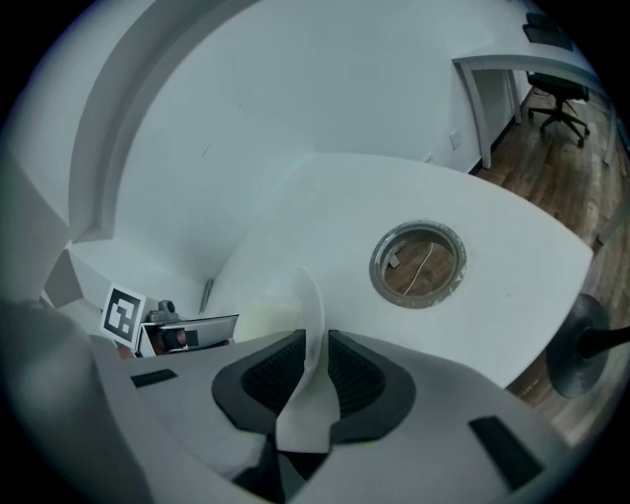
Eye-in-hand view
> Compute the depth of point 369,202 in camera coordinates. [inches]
about 6.0 in
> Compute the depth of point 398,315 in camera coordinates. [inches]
about 3.3 in
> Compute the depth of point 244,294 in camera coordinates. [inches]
about 10.4 in
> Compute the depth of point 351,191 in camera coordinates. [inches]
about 7.3 in
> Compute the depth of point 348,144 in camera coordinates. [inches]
about 17.8 in
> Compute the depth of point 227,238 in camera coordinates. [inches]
about 21.6 in
